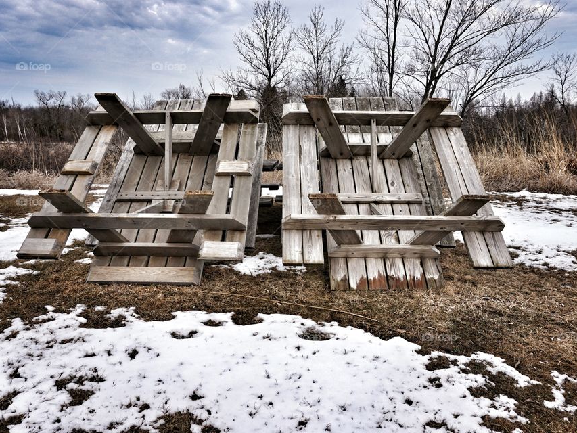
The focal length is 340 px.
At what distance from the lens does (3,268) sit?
3.54 m

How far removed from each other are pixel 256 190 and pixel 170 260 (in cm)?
126

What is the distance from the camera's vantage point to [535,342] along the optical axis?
2226 millimetres

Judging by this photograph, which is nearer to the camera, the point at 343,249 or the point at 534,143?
the point at 343,249

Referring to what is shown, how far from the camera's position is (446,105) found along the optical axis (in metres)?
3.16

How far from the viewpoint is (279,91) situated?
68.2 feet

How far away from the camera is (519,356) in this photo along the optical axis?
6.82ft

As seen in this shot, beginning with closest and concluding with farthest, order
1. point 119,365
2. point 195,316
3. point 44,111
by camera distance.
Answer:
point 119,365
point 195,316
point 44,111

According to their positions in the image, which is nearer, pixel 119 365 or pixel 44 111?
pixel 119 365

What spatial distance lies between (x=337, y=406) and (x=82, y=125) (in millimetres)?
24524

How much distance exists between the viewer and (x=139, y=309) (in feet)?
8.94

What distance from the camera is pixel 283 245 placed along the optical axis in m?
2.89

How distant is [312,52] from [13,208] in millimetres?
18478

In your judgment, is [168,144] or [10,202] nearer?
[168,144]

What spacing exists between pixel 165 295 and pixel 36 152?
1279 cm

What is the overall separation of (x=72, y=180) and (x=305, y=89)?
19.7m

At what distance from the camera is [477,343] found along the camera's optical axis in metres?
2.24

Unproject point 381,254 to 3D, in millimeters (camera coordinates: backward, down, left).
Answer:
(-3132, 356, -871)

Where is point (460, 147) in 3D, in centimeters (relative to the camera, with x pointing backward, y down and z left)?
(-348, -72, -178)

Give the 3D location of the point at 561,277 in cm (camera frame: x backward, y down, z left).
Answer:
(-327, 60, -266)

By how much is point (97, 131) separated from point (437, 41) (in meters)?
14.7

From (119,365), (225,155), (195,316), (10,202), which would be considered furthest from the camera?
(10,202)

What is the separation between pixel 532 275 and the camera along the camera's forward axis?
3351 millimetres
